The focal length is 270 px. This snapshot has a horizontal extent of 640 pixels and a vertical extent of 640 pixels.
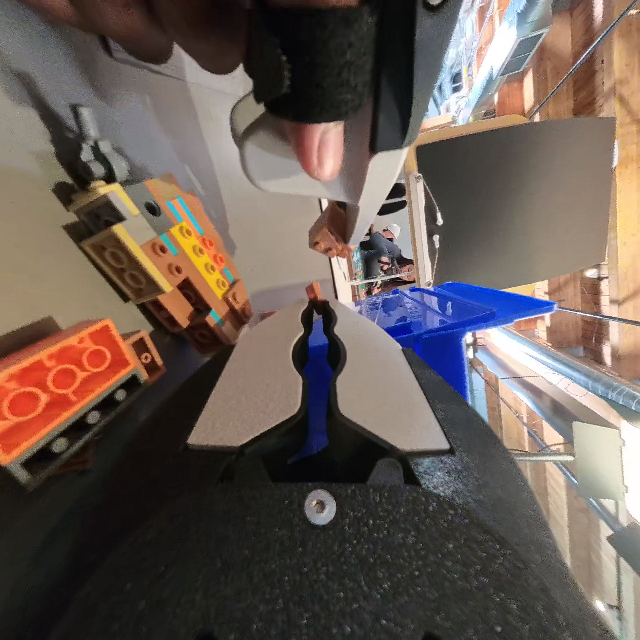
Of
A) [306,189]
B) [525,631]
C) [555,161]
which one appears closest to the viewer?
[525,631]

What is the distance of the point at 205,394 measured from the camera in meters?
0.076

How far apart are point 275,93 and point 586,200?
748 millimetres

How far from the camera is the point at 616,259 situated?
2.641 metres

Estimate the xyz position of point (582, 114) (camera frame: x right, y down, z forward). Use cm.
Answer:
(325.6, -254.9, 333.1)

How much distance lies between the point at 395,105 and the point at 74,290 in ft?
0.370

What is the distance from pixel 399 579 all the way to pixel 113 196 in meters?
0.115

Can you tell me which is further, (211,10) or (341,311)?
(341,311)

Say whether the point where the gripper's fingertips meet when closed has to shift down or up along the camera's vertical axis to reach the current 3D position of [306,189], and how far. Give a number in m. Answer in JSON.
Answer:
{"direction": "up", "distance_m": 0.043}

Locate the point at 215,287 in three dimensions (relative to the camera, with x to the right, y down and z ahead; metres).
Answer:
(-0.044, -0.014, 0.114)

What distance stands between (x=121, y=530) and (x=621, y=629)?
659.2 centimetres

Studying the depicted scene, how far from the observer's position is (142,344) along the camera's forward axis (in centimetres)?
8.3

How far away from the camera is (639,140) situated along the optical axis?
96.03 inches

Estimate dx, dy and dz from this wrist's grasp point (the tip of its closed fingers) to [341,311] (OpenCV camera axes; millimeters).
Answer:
(10, 5, -28)

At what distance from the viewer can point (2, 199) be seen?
69 millimetres

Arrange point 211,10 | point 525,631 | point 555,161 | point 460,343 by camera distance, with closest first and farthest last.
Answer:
point 525,631 → point 211,10 → point 460,343 → point 555,161

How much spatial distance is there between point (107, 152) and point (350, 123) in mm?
78

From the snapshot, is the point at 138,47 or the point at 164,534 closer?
the point at 164,534

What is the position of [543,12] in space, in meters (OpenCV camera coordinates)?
(2.331, -3.203, 2.800)

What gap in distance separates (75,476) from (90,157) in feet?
0.310

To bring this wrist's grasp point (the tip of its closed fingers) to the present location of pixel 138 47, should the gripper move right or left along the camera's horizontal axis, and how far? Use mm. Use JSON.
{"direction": "left", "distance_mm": 56}

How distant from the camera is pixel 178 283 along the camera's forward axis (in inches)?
4.18

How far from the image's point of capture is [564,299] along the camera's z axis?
3814mm

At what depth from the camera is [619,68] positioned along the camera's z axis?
2394mm

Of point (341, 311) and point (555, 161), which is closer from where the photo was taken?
point (341, 311)

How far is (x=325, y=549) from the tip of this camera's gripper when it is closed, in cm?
11.0

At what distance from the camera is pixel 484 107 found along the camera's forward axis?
4528mm
